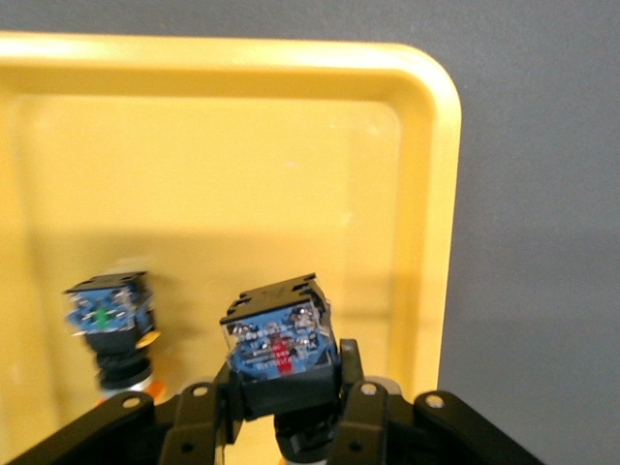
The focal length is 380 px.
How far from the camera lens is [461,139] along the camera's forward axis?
0.724 ft

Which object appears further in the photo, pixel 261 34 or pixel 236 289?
pixel 236 289

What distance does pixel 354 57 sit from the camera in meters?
0.18

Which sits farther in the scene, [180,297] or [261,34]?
[180,297]

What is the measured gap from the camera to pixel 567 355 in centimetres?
25.5

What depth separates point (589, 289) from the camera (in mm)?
245

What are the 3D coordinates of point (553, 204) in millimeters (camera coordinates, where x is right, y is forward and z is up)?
(150, 232, 18)

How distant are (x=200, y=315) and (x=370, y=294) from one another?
0.354 feet

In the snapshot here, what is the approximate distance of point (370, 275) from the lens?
23.4cm

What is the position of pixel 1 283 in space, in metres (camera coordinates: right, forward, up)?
(-0.172, 0.206, -0.027)

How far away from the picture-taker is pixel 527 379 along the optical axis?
0.26m

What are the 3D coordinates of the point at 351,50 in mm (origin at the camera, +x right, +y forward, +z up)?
(19, 180, 88)

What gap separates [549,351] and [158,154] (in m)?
0.28

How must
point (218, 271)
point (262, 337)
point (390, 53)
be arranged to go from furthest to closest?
point (218, 271) → point (390, 53) → point (262, 337)

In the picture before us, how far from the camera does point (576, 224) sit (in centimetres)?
23.5

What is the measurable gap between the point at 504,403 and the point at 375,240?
0.501 ft

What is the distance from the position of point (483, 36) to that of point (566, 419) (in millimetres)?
265

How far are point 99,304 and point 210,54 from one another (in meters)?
0.14

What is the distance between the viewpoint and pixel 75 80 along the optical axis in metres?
0.19

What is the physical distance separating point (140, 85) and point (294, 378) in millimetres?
165

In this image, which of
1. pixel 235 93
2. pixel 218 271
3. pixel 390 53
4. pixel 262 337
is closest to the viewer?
pixel 262 337

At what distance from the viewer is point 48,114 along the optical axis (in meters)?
0.20

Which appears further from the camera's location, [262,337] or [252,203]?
[252,203]
